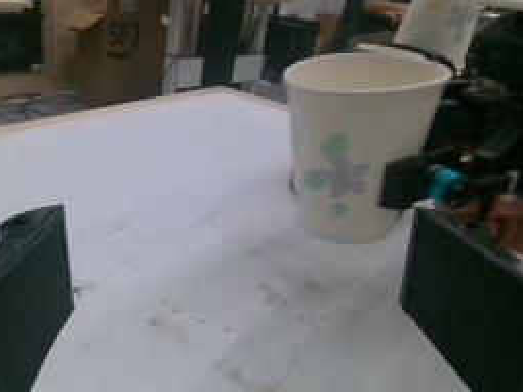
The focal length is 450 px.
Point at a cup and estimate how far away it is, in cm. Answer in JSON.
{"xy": [364, 97], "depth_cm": 18.7}
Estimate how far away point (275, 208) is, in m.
0.380
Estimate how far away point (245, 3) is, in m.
1.477
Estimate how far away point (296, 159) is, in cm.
22.6
